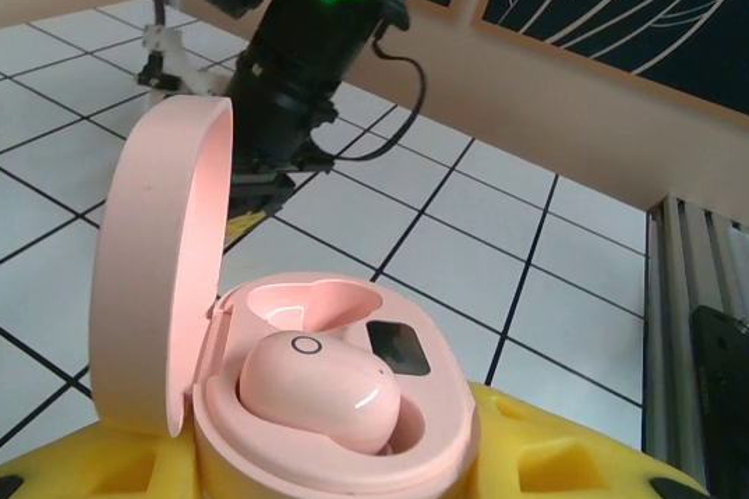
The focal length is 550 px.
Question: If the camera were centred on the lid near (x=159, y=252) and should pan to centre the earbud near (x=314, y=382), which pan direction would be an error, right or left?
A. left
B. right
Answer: A. left

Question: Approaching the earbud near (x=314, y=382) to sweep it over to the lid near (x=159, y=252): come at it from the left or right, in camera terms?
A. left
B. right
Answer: B. right

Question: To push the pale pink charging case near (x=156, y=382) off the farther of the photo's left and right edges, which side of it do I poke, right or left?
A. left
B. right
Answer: A. left

